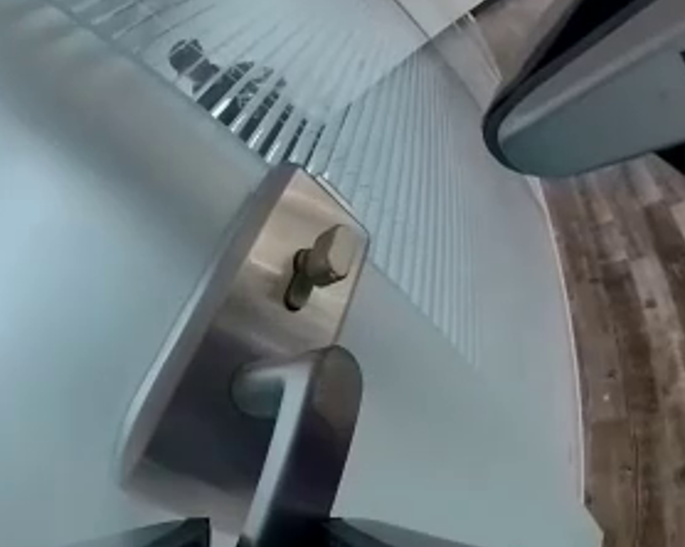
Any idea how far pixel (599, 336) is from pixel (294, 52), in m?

1.084 m

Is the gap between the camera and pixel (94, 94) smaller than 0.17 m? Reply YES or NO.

NO

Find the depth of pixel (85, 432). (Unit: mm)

158 mm

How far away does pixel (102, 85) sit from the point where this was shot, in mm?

242 mm

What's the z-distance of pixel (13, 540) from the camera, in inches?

4.2 in

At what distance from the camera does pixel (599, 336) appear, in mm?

1023 mm

